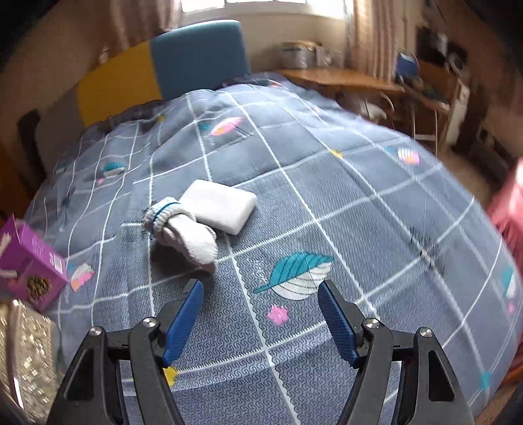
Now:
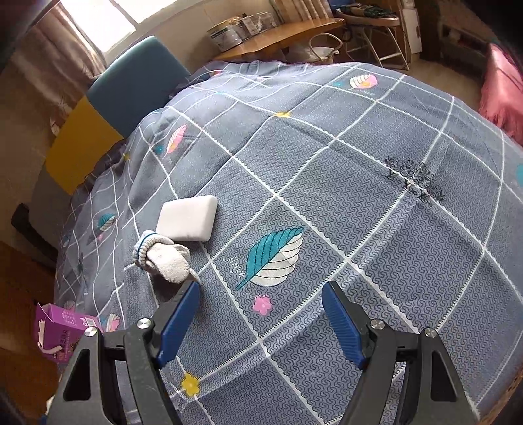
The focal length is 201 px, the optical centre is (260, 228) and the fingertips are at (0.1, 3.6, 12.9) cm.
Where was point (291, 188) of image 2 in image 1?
[330, 221]
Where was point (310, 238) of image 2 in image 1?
[338, 269]
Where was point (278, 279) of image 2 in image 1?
[300, 295]
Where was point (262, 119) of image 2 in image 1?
[317, 149]
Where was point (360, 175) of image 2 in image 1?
[389, 232]
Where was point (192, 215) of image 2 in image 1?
[228, 204]
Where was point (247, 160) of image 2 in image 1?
[294, 178]
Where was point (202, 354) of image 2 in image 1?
[191, 346]
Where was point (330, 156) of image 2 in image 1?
[369, 207]
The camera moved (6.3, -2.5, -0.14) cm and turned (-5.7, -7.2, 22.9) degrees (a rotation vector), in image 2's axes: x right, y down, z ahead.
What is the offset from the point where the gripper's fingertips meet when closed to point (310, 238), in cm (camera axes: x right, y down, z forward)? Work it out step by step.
Match in image 1: (338, 269)
Lens distortion: too large to triangulate
Depth ≈ 18.4 cm
Right of the camera = (x - centre x) × depth / focal length = (310 - 260) × 18.4 / 201 = 4.6 cm
Down from the camera = (y - centre y) × depth / focal length = (238 - 228) × 18.4 / 201 = 0.9 cm
Offset = (right, down, depth) - fingertips = (4.6, 0.9, 18.4) - (0.1, 3.6, 12.9) = (4.5, -2.7, 5.5) cm
Would the fingertips close on that exact spot? no
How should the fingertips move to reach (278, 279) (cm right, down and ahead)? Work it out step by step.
Match in image 1: (300, 295)
Lens distortion: small
With the camera's turn undone = (300, 295) rotated by (5.7, 7.2, -22.9) degrees = (345, 250)
Parallax in x = 345 - 278 = 67 px
Pixels from centre = 345 - 260 = 85 px
Depth = (focal length × move right - pixels from centre × move ahead) / parallax = (201 × 6.3 - 85 × (-0.14)) / 67 = (1266.3 - (-11.9)) / 67 = 1278.2 / 67 = 19.1 cm
Right of the camera = (x - centre x) × depth / focal length = (278 - 260) × 19.1 / 201 = 1.7 cm
Down from the camera = (y - centre y) × depth / focal length = (279 - 228) × 19.1 / 201 = 4.8 cm
Offset = (right, down, depth) - fingertips = (1.7, 4.8, 19.1) - (0.1, 3.6, 12.9) = (1.6, 1.2, 6.2) cm
Would the fingertips close on that exact spot? no
